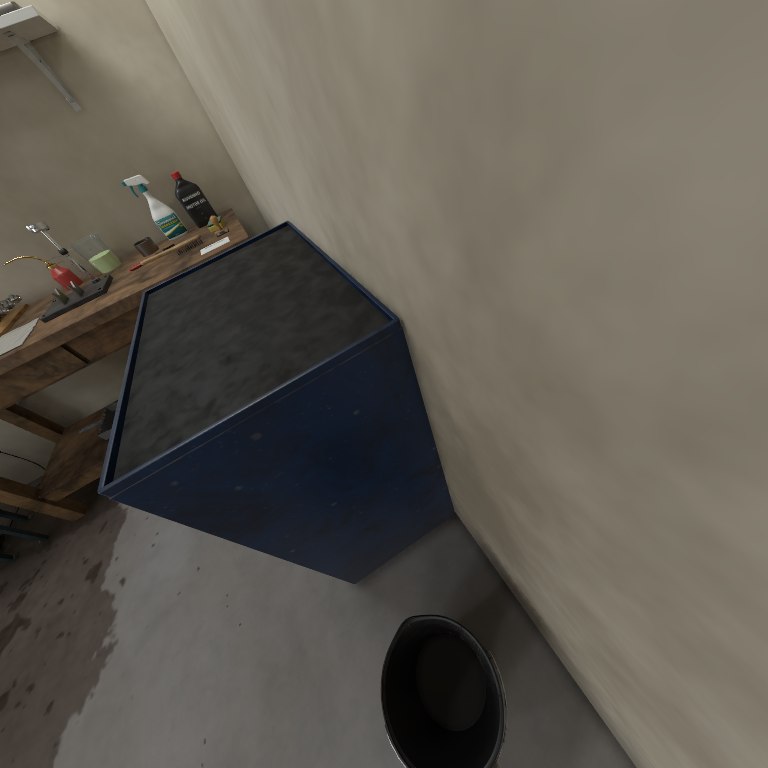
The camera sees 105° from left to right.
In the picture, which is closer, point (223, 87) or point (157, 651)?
point (223, 87)

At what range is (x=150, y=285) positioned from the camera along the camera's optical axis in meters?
1.135

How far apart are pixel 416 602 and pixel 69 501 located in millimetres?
1953

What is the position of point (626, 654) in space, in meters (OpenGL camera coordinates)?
(0.302, -0.337, -0.363)

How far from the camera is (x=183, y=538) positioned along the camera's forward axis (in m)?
1.394

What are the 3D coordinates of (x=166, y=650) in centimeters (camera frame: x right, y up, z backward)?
(-83.0, -101.6, -111.2)

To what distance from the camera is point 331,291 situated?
557mm

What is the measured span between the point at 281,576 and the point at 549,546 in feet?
3.741

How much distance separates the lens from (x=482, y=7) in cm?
12.0

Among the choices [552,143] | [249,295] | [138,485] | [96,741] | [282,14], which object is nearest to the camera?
[552,143]

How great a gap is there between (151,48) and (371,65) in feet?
5.825

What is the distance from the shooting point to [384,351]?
17.87 inches

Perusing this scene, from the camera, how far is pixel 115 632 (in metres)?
1.204

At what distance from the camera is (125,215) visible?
4.692ft

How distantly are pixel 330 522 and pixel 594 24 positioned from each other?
784 millimetres

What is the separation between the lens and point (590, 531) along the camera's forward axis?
0.907 feet

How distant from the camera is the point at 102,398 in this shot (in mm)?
1870

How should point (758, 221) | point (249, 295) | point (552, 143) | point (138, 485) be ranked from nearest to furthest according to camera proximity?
point (758, 221) → point (552, 143) → point (138, 485) → point (249, 295)

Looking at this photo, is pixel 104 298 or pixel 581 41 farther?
pixel 104 298

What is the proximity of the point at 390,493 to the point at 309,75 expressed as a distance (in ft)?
2.506

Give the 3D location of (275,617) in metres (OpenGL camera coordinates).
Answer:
(-0.404, -0.868, -1.085)

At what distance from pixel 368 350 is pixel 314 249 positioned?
1.360 feet

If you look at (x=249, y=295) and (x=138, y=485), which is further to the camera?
(x=249, y=295)
